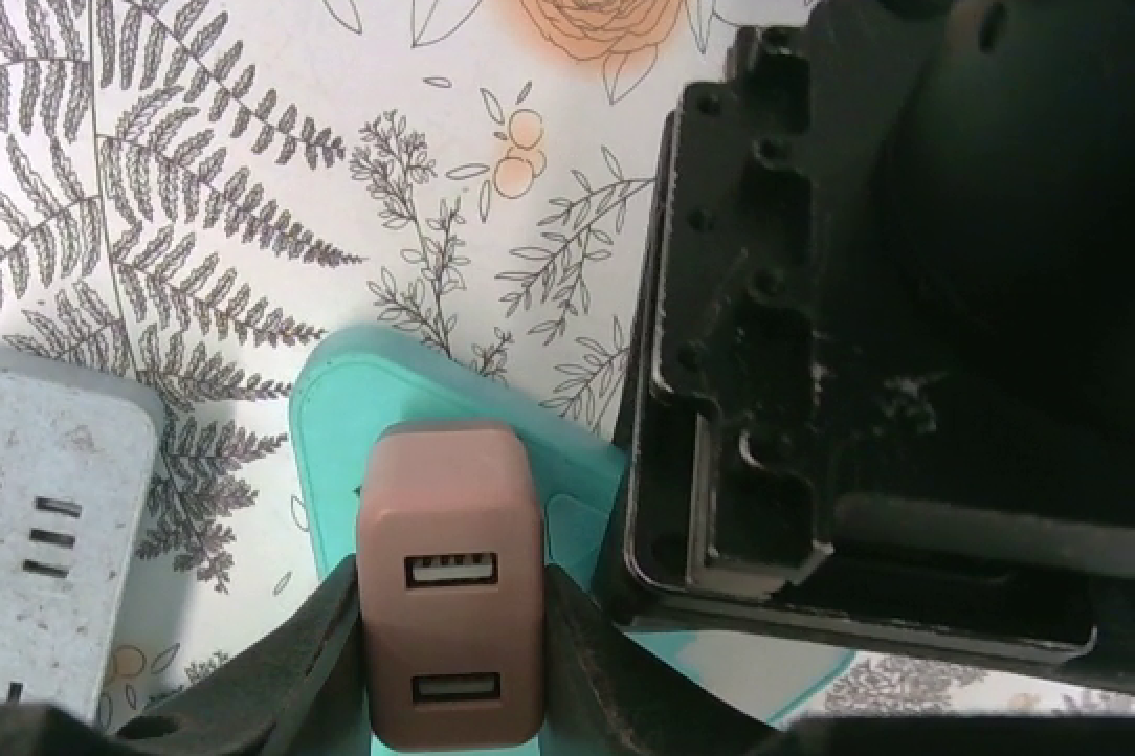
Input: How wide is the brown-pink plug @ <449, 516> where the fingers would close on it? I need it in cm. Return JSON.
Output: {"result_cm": 2.6}
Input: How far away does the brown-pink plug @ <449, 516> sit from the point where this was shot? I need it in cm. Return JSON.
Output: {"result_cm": 11.4}
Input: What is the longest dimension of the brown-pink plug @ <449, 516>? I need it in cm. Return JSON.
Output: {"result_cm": 5.1}
